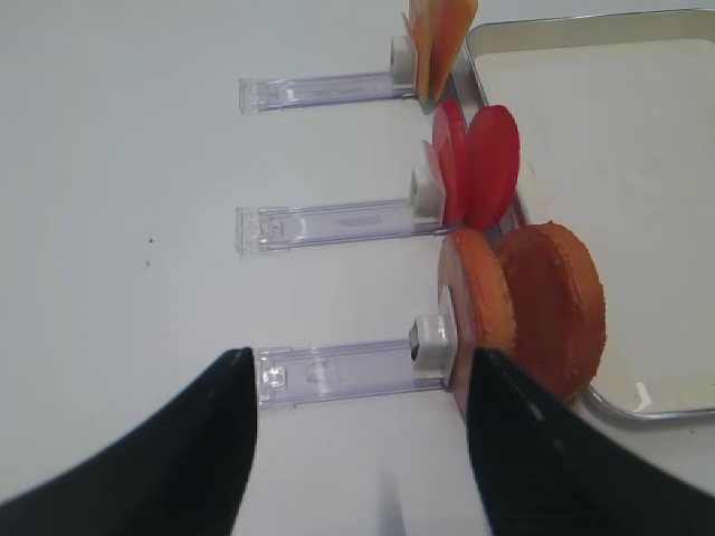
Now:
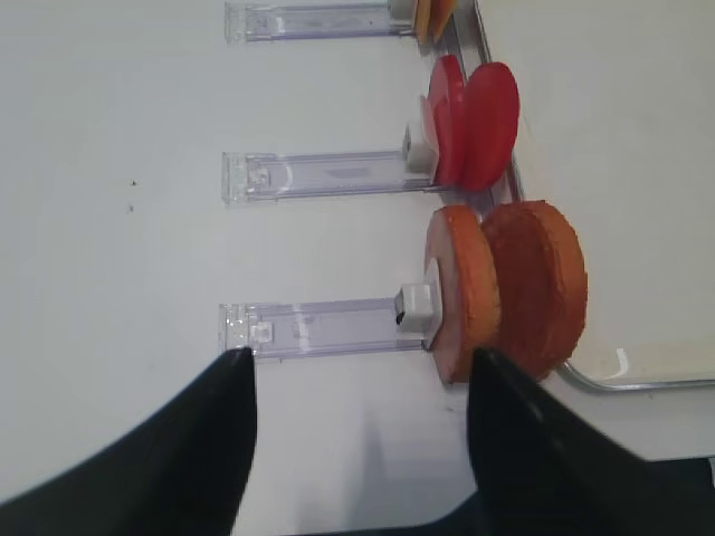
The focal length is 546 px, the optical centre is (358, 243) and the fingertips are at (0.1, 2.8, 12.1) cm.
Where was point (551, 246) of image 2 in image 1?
[562, 259]
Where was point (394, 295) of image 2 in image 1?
[409, 330]
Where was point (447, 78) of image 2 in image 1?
[448, 120]
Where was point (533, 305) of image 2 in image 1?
[550, 323]
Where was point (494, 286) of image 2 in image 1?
[506, 298]
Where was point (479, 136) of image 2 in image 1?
[483, 172]
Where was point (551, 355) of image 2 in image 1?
[574, 372]
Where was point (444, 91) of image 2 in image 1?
[445, 132]
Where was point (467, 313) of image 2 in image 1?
[481, 327]
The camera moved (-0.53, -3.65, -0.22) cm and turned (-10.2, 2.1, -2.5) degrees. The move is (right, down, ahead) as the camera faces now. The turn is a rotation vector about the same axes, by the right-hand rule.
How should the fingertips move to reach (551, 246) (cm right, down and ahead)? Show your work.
Same point in image 1: (562, 259)
Lens distortion: small
Without the rotation = (562, 259) rotated by (10.2, -2.1, 2.5) degrees = (542, 170)
Shift in y = 170 - 246 = -76 px
Pixels from centre = 170 - 243 = -73 px
Depth = (focal length * move down - pixels from centre * move ahead) / shift = (546 * (-3.65) - (-73) * (-0.22)) / (-76) = (-1992.9 - 16.06) / (-76) = -2008.96 / (-76) = 26.4 cm
Right of the camera = (x - centre x) * depth / focal length = (551 - 358) * 26.4 / 546 = 9.3 cm
Down from the camera = (y - centre y) * depth / focal length = (246 - 243) * 26.4 / 546 = 0.1 cm
From the fingertips = (right, down, depth) - fingertips = (9.3, 0.1, 26.4) - (0.1, 2.8, 12.1) = (9.2, -2.7, 14.3) cm
Is that point where the fingertips would close? no
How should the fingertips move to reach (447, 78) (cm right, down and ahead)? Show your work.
Same point in image 1: (448, 120)
Lens distortion: small
Without the rotation = (448, 120) rotated by (10.2, -2.1, 2.5) degrees = (440, 17)
Shift in y = 17 - 78 = -61 px
Pixels from centre = 17 - 243 = -226 px
Depth = (focal length * move down - pixels from centre * move ahead) / shift = (546 * (-3.65) - (-226) * (-0.22)) / (-61) = (-1992.9 - 49.72) / (-61) = -2042.62 / (-61) = 33.5 cm
Right of the camera = (x - centre x) * depth / focal length = (447 - 358) * 33.5 / 546 = 5.5 cm
Down from the camera = (y - centre y) * depth / focal length = (78 - 243) * 33.5 / 546 = -10.1 cm
From the fingertips = (right, down, depth) - fingertips = (5.5, -10.1, 33.5) - (0.1, 2.8, 12.1) = (5.4, -12.9, 21.4) cm
Is that point where the fingertips would close? no
